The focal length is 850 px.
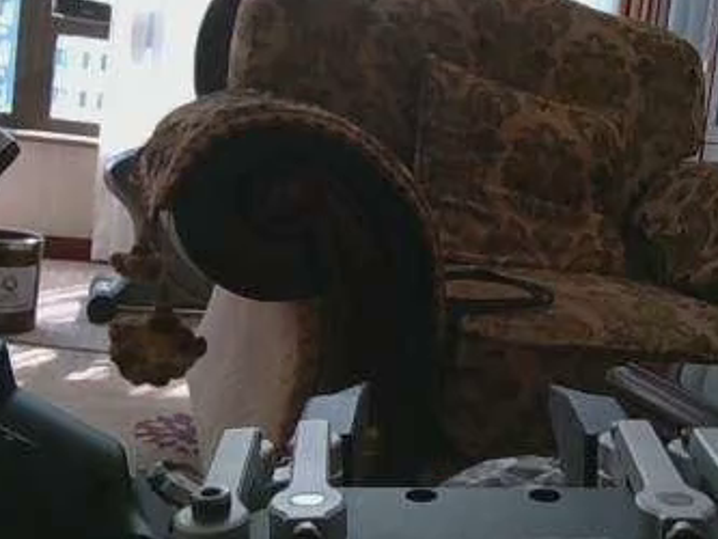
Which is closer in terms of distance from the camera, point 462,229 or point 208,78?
point 462,229

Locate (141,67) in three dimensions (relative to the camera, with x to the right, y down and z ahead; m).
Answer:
(-0.796, -0.741, 3.113)

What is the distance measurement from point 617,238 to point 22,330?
55.05 inches

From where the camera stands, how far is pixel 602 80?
5.329ft

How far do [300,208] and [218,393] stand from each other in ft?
1.639

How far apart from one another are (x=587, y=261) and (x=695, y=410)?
929 mm

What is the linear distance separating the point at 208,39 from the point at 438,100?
1.648 feet

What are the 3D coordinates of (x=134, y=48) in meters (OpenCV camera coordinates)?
(-0.815, -0.808, 3.090)

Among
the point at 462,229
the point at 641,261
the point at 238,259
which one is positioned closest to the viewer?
the point at 238,259

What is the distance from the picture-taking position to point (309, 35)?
146.2 cm

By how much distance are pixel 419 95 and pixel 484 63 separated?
0.498ft

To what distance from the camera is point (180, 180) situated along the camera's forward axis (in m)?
0.870

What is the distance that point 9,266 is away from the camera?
1.978m

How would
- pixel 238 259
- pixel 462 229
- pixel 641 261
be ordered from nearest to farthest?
pixel 238 259, pixel 462 229, pixel 641 261

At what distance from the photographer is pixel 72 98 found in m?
2.935

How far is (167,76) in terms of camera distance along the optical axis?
3155 millimetres

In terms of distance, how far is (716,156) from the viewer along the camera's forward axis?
306.6 cm

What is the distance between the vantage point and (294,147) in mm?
890

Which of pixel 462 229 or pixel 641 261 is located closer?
pixel 462 229

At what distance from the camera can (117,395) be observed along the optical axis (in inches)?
74.95

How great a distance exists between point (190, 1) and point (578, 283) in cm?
237.0

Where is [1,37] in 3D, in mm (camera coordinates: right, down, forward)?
(-1197, -780, 2863)

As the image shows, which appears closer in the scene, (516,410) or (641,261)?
(516,410)
